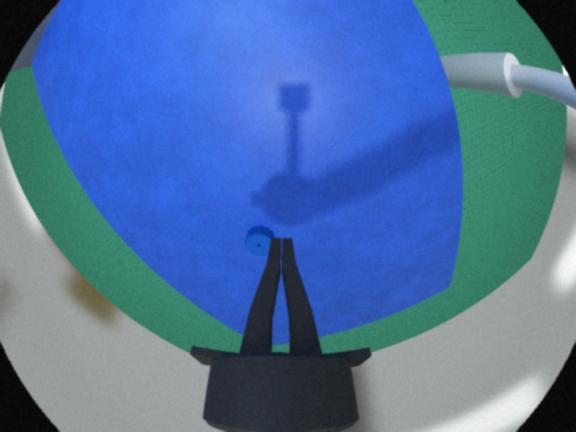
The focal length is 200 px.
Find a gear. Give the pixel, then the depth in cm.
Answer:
(258, 239), 29.4 cm

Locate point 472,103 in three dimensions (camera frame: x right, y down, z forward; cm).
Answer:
(132.6, -80.7, 78.2)

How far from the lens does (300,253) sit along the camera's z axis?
0.34 meters

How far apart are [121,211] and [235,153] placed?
0.28 m

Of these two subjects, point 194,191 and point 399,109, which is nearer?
point 399,109

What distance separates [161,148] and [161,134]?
2.2cm

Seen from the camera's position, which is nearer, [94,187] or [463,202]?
[94,187]

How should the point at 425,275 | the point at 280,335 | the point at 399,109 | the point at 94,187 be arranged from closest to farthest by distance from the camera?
1. the point at 399,109
2. the point at 94,187
3. the point at 425,275
4. the point at 280,335

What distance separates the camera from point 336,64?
17.7cm

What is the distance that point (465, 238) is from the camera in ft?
4.82

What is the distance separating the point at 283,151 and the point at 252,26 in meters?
0.17

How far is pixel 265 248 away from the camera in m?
0.30

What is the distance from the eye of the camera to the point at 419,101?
7.50 inches

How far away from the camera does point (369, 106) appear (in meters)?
0.20

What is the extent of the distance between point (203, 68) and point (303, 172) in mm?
193

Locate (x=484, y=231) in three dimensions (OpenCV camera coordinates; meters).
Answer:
(2.257, 0.181, 1.420)

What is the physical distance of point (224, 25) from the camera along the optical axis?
0.15 m

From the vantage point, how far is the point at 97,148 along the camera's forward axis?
0.718 feet
